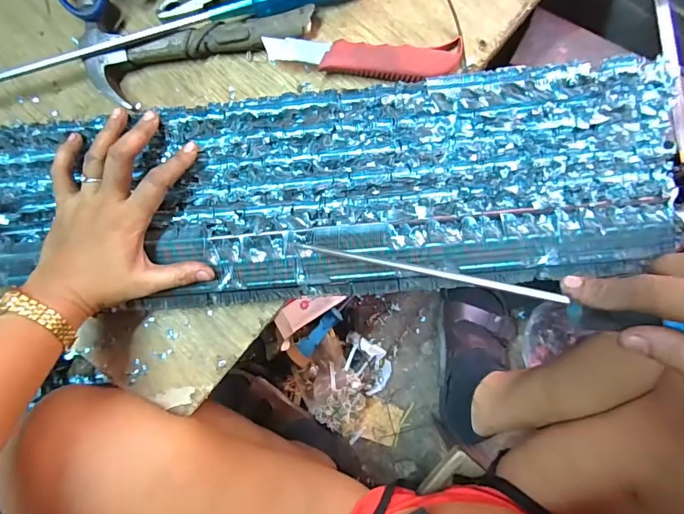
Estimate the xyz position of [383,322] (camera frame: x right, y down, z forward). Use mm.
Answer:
(65, 106, 700)

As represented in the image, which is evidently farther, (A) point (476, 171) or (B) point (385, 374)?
(B) point (385, 374)

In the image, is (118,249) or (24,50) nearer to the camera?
(118,249)

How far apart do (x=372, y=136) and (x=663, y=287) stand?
21.8 centimetres

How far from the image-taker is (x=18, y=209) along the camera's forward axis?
0.35m

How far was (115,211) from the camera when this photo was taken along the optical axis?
31.6 centimetres

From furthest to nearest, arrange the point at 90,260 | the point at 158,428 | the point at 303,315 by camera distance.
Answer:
the point at 303,315 → the point at 158,428 → the point at 90,260

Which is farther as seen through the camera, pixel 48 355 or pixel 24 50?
pixel 24 50

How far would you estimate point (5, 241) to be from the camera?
1.153ft

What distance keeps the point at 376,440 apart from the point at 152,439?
452 millimetres

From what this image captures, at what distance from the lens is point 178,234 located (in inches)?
13.81

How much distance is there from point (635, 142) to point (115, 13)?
1.504 feet

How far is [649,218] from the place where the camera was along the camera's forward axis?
1.144ft

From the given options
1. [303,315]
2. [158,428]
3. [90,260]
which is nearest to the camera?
[90,260]

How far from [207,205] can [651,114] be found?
36.0 cm

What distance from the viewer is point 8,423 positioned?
0.849 feet

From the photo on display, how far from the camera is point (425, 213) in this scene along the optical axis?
1.145 ft

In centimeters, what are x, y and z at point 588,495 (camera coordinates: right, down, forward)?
(19.5, 19.0, 35.7)

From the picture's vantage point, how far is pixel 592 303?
232mm

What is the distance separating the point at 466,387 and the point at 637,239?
0.34m

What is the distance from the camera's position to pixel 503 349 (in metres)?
0.64

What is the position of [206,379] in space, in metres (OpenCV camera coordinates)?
(-0.124, 0.111, 0.384)

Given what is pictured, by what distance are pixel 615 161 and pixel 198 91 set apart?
35.5 cm
